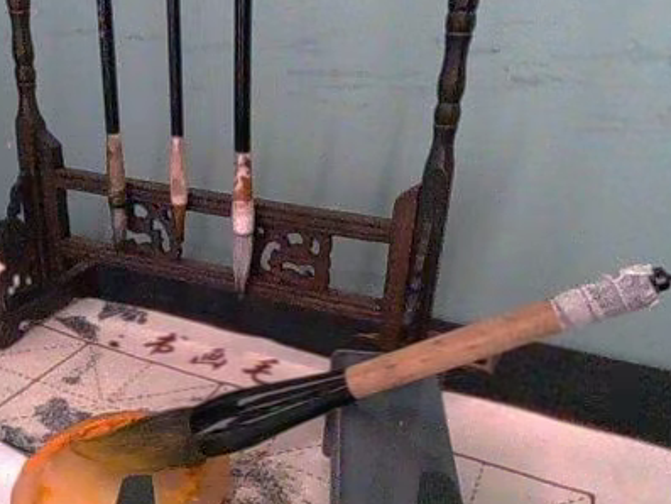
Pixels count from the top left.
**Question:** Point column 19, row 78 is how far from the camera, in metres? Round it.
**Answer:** Approximately 0.38 metres.

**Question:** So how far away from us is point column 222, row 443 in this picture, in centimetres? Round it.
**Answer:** Maybe 25 centimetres.

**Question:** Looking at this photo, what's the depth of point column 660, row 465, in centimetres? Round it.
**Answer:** Looks like 34 centimetres.

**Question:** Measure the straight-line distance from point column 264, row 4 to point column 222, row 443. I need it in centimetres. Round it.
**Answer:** It comes to 31 centimetres.

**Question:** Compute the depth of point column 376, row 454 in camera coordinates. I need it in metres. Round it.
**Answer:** The depth is 0.25 metres.

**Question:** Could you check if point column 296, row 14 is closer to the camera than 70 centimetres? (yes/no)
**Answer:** yes

